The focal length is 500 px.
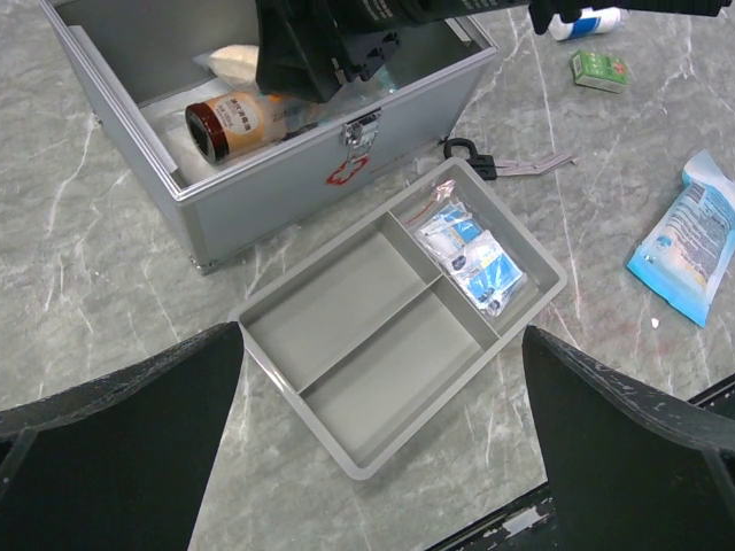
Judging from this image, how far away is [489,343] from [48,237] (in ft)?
1.10

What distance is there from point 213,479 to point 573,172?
41.9cm

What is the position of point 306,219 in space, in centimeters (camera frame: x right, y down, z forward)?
(-5.0, -4.6, 41.2)

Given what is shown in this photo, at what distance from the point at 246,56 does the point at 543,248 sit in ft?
1.00

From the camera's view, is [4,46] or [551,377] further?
[4,46]

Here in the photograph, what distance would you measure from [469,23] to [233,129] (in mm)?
191

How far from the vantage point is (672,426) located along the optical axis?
0.07m

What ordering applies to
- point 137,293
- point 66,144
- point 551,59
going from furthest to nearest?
1. point 551,59
2. point 66,144
3. point 137,293

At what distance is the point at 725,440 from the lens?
0.210 feet

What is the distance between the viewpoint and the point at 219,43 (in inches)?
16.28

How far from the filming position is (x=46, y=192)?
1.245 feet

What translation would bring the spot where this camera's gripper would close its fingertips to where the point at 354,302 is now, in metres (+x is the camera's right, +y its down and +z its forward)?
(-0.014, 0.003, 0.243)

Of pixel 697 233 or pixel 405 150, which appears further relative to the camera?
pixel 697 233

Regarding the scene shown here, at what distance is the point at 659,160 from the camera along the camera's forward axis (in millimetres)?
514

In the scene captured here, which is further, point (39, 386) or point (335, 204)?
point (335, 204)

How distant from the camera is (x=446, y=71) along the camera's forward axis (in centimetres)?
34.2

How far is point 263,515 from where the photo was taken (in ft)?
1.09

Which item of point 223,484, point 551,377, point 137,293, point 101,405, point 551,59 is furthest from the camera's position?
point 551,59

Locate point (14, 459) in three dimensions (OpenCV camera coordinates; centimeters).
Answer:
(-4.5, 2.4, 6.6)

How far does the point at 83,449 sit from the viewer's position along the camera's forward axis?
7.9 centimetres

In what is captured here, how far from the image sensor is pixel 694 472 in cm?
6.0

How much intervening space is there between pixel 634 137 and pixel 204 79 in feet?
1.43

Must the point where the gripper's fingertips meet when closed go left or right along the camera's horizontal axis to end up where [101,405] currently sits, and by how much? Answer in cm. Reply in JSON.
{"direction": "left", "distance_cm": 4.9}

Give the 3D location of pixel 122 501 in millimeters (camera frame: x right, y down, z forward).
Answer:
(-43, 40, 90)

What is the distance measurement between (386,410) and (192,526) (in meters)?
0.26

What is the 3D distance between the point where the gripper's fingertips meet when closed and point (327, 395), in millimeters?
228

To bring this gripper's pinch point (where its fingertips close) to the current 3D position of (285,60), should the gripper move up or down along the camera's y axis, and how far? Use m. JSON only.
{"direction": "up", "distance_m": 0.156}
